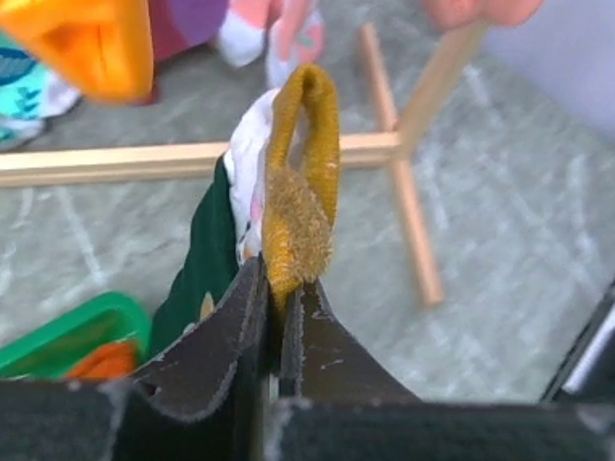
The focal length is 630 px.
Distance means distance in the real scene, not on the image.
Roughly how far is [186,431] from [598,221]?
0.589 meters

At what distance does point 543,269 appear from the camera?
0.536m

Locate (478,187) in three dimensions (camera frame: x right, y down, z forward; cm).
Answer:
(15.2, -3.8, 55.9)

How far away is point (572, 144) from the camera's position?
1.960ft

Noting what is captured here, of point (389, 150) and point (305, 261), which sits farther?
point (389, 150)

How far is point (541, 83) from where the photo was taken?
636 mm

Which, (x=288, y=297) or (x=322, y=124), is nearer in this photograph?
(x=288, y=297)

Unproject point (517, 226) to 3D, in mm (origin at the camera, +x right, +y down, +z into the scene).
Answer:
(183, -4, 550)

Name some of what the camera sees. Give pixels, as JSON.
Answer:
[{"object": "dark green sock", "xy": [210, 250]}]

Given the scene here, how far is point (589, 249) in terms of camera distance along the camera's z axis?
554mm

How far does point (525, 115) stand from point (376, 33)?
0.539 ft

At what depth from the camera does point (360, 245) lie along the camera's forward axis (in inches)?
20.32

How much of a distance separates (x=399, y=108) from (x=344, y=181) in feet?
0.320

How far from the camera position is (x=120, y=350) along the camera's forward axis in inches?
16.83

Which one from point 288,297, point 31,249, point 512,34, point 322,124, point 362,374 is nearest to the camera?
point 362,374

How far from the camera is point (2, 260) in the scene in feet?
1.516

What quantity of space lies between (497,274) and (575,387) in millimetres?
104

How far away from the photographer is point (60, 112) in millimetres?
497
